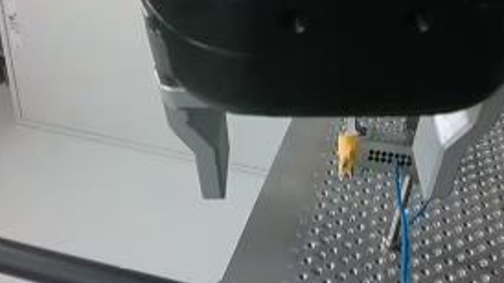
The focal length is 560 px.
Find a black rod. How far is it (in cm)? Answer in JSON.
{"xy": [41, 265], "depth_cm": 48.0}
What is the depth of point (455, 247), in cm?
51.4
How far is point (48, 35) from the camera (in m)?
1.624
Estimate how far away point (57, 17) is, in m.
1.584
